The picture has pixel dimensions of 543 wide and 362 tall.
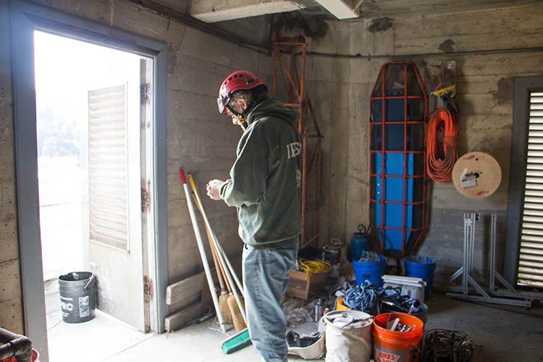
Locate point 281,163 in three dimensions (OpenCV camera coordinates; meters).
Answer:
(0.06, -0.11, 2.36)

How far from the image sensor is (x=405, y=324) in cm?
303

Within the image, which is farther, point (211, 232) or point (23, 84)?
point (211, 232)

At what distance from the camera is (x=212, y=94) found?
403 cm

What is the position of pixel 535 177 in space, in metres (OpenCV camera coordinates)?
(3.14, -0.05, 4.57)

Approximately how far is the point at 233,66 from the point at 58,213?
4.40 meters

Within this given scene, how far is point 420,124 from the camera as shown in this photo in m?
5.02

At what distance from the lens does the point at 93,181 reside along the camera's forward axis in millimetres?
4082

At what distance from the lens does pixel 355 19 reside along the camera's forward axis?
5.25m

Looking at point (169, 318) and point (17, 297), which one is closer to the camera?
point (17, 297)

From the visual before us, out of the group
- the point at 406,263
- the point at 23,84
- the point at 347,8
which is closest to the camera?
the point at 23,84

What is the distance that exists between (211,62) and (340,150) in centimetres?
230

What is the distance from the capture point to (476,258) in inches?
191

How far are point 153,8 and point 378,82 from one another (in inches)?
123

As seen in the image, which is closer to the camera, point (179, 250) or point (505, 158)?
point (179, 250)

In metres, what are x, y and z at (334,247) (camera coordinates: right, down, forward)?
(0.86, 0.91, 5.29)

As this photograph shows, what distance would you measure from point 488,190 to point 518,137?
2.77 ft

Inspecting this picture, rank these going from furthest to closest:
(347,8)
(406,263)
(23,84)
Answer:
1. (406,263)
2. (347,8)
3. (23,84)

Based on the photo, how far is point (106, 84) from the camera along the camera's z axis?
3844 millimetres

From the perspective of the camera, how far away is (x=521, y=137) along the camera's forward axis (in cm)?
459

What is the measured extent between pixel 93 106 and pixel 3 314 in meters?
2.31

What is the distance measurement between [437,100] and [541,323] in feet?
9.07

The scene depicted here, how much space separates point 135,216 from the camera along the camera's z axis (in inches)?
141
